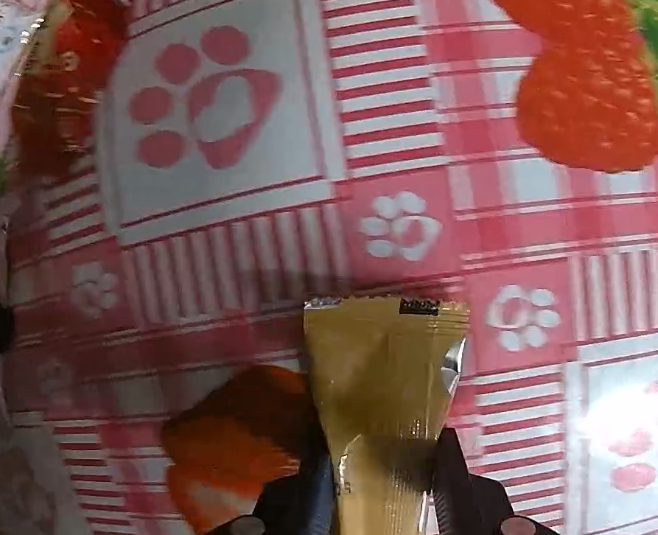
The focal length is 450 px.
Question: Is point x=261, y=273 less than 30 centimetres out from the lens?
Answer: Yes

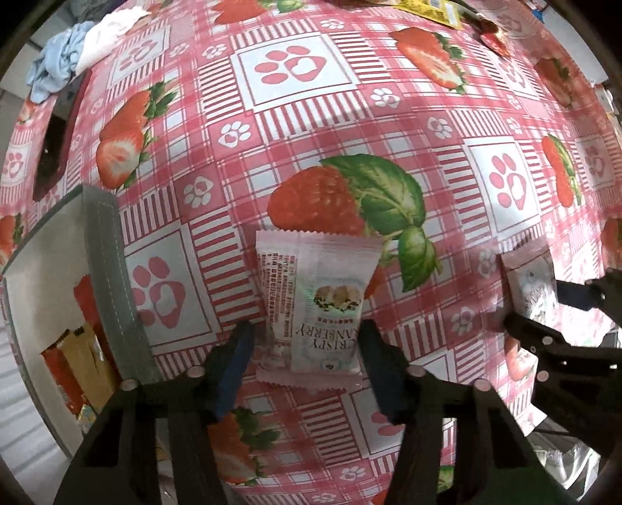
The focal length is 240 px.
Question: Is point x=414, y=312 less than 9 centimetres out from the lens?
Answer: No

